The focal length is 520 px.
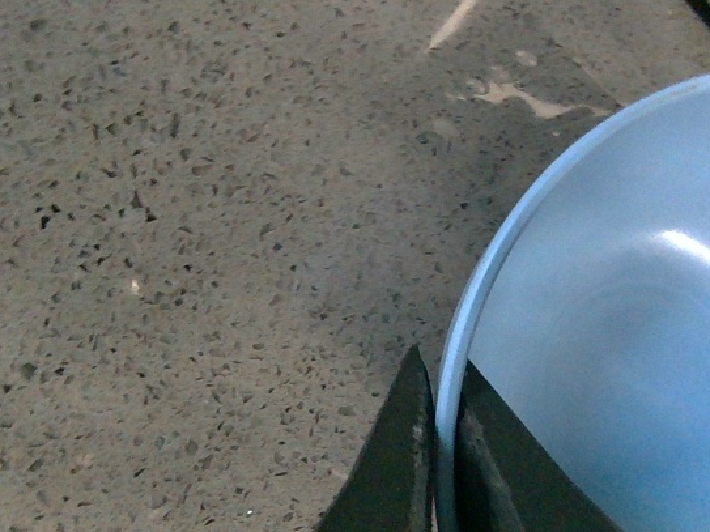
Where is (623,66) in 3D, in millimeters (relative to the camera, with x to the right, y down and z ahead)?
(87, -65, 163)

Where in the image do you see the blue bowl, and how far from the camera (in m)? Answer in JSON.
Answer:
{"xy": [642, 354], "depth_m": 0.130}

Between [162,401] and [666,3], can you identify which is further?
[666,3]

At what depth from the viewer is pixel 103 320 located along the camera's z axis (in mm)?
120

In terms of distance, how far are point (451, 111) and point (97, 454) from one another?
0.123 meters

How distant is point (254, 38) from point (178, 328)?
7.4 centimetres

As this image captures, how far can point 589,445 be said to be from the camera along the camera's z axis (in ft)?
0.413

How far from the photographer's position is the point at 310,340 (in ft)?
0.441

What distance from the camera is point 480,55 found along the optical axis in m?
0.149

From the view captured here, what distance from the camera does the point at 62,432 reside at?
0.117 meters

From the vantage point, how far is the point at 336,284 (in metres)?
0.136

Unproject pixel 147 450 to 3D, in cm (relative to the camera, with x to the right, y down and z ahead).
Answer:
(-4.8, 4.2, 12.2)

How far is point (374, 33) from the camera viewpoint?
0.141 m

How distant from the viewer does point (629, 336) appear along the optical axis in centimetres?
13.0

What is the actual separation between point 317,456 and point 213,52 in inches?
4.10

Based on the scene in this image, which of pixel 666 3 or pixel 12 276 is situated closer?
pixel 12 276

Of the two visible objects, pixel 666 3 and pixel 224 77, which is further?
pixel 666 3

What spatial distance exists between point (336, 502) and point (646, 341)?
0.336 feet
